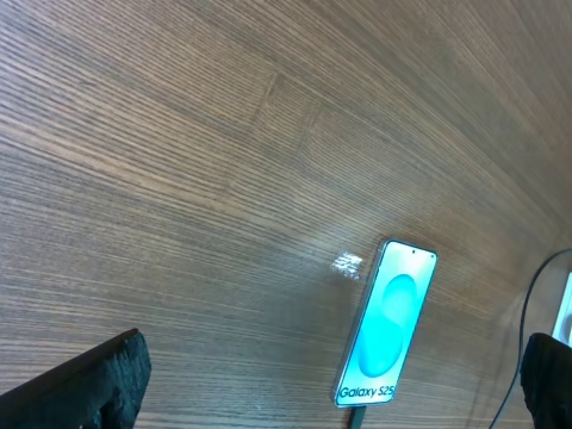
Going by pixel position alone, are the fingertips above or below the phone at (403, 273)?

Below

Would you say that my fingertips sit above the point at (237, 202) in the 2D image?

No

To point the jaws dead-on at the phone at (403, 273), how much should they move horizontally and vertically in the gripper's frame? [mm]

Right 53 millimeters, down 118 millimeters

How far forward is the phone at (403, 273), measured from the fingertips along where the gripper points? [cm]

Approximately 20.5 centimeters

